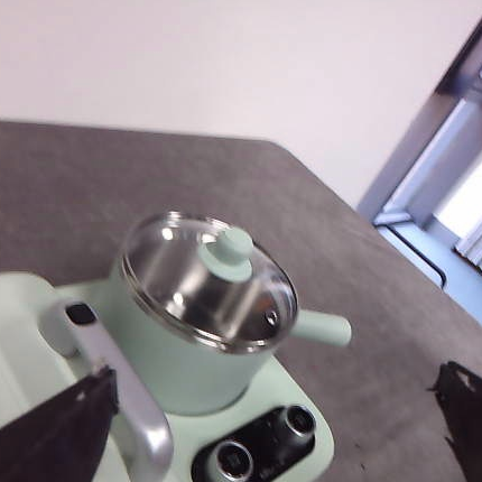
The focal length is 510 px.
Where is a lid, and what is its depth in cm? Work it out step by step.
Location: (196, 274)
Endpoints: (127, 239), (293, 322)
Apparent size = sqrt((293 - 127)^2 + (322 - 239)^2) = 186 px
Real size ≈ 15.2 cm
Distance = focal length * real size / apparent size = 510 * 15.2 / 186 = 41.7 cm
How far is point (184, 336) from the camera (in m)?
0.365
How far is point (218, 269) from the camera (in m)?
0.403
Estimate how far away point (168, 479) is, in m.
0.332
